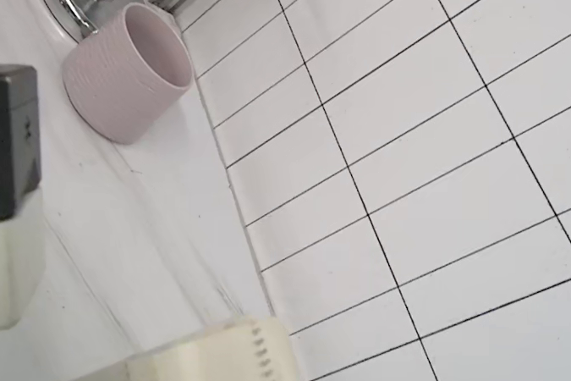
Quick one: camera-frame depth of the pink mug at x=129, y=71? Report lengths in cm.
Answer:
The depth is 49.9 centimetres.
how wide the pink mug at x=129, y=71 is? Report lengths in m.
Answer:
Maybe 0.125 metres.
